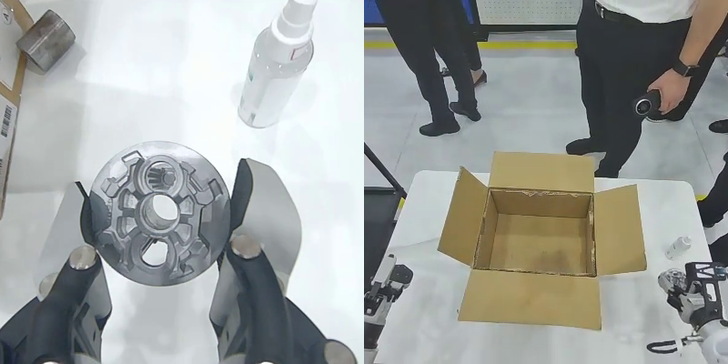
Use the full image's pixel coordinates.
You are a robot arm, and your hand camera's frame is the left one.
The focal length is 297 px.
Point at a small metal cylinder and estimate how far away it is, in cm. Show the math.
Pixel: (48, 38)
Edge pixels: (27, 61), (65, 23)
Size in pixels = sqrt((65 - 27)^2 + (61 - 23)^2) = 54 px
Real size: about 5.3 cm
Depth = focal length * real size / size in pixels = 297 * 5.3 / 54 = 29.1 cm
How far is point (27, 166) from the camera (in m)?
0.296
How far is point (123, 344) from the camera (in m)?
0.253
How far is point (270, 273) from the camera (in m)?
0.076
